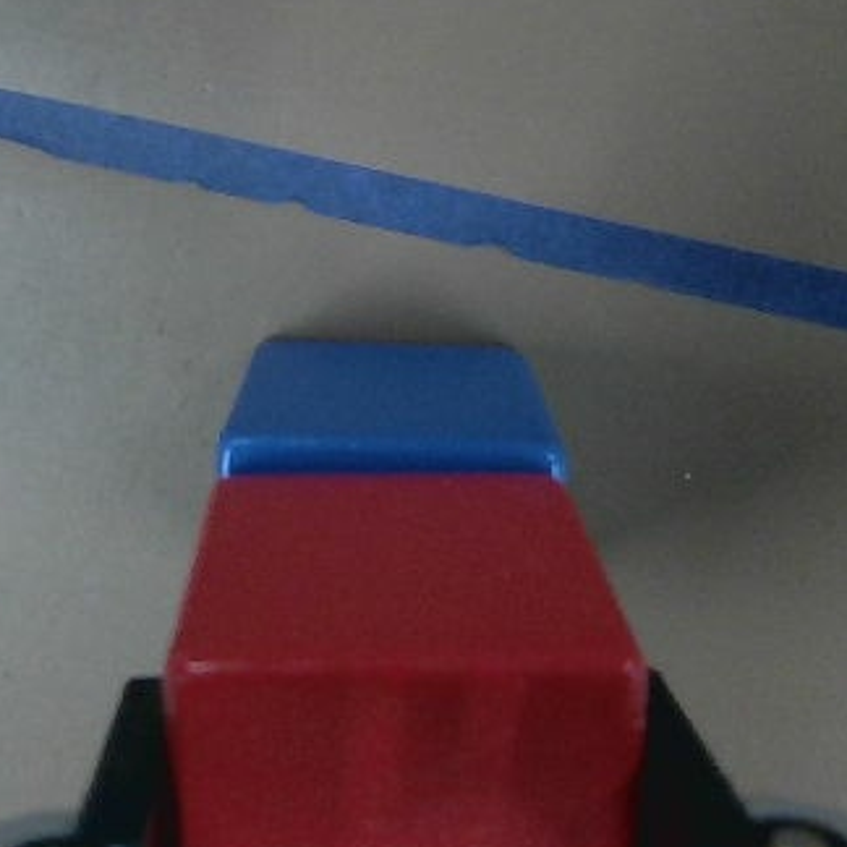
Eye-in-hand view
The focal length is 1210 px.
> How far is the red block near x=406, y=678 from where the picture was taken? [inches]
5.3 inches
